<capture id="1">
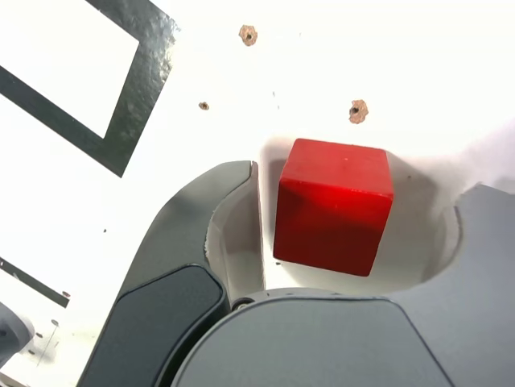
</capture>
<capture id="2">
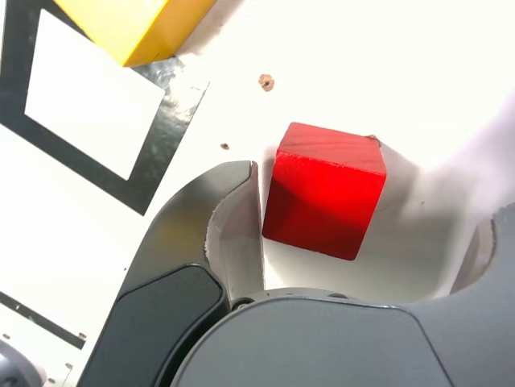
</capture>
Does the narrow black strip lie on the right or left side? Left
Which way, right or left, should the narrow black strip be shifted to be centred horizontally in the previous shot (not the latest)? Right
